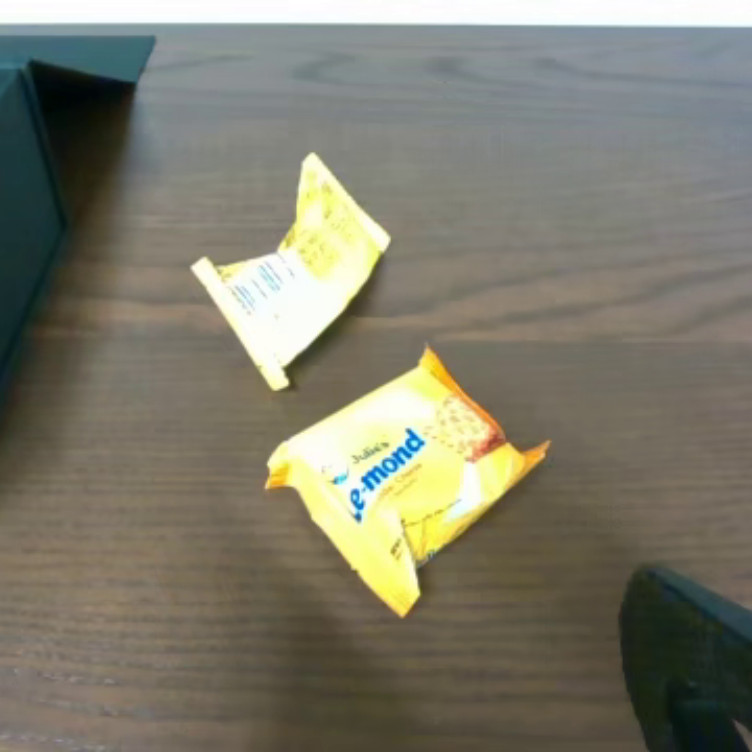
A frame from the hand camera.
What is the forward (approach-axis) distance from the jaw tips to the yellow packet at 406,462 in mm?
105
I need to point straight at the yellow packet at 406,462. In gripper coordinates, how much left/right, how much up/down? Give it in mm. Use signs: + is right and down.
37, 39
